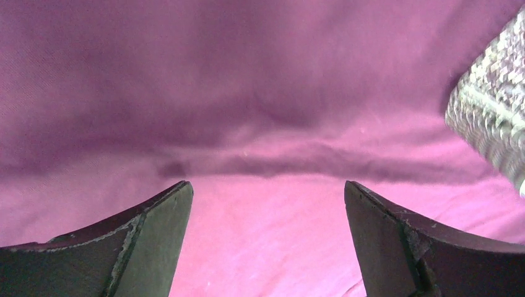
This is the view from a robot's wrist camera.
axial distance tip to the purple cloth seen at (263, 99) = 3 cm
